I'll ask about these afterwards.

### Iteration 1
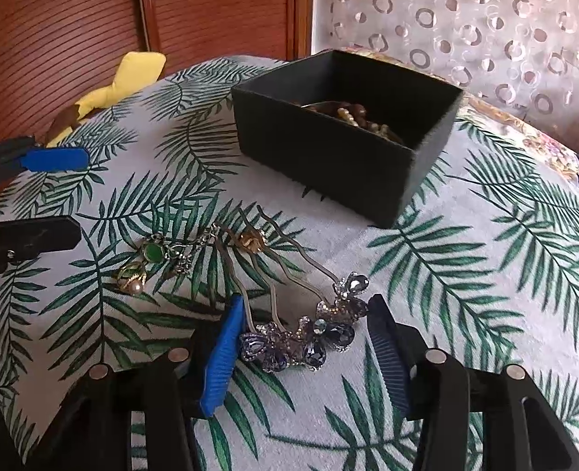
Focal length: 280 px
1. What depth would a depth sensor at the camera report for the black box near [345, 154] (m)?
0.142 m
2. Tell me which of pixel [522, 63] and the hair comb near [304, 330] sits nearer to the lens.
The hair comb near [304, 330]
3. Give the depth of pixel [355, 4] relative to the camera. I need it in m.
1.515 m

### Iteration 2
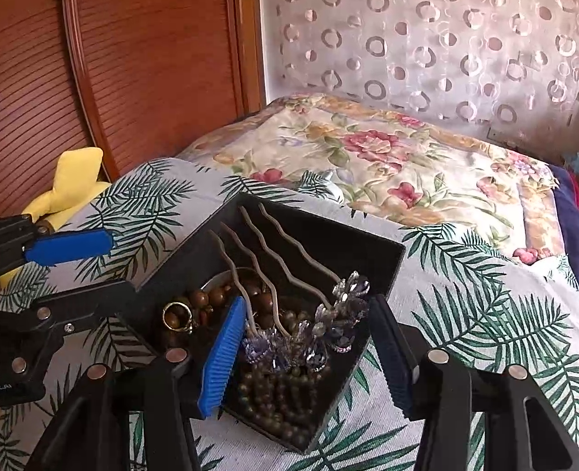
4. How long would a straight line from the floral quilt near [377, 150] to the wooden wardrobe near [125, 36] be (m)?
0.947 m
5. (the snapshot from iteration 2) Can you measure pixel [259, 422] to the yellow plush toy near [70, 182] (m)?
0.613 m
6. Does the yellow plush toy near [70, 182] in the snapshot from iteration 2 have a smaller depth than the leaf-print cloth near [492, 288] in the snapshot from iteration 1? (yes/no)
No
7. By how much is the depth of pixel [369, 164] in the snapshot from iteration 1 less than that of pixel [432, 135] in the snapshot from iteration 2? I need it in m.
0.885 m
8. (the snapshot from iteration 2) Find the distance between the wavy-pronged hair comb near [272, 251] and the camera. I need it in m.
0.205 m
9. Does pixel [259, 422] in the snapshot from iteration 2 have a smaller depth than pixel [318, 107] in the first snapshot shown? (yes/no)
Yes
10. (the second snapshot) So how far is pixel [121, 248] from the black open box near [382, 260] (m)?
0.250 m
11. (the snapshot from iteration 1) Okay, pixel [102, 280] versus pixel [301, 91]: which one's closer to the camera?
Pixel [102, 280]
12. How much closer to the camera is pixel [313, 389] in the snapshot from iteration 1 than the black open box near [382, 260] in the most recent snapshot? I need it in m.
0.057 m
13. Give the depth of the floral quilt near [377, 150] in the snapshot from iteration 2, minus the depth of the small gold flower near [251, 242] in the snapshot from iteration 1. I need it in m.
0.768 m
